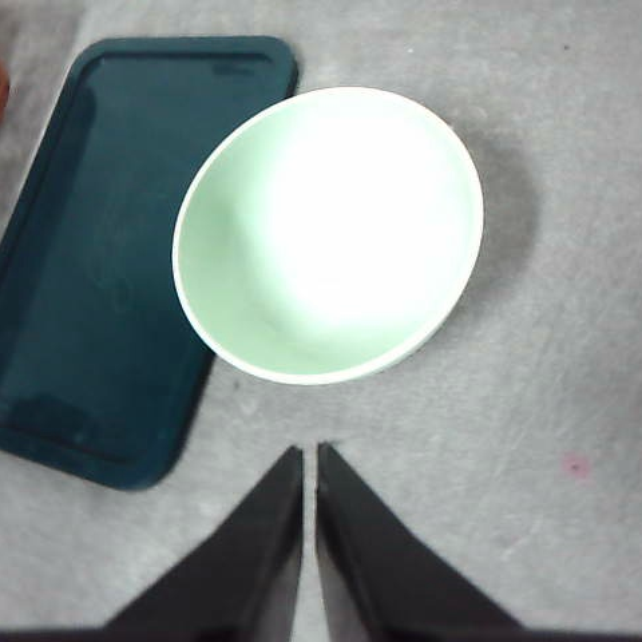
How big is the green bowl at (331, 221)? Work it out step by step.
Physical span: about 13.5 cm
Opposite edges: (174, 235), (480, 235)
Span in pixels = 480 - 174 = 306 px
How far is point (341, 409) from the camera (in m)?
0.28
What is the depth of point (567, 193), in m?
0.28
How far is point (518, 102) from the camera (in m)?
0.30
